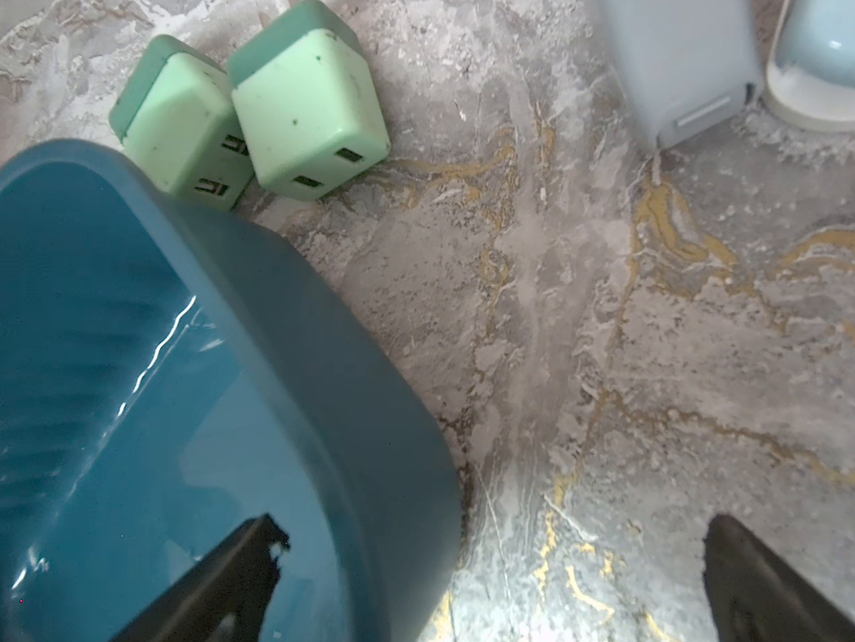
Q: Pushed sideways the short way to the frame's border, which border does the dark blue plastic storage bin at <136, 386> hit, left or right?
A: left
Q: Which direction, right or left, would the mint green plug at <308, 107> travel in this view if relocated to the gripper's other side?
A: right
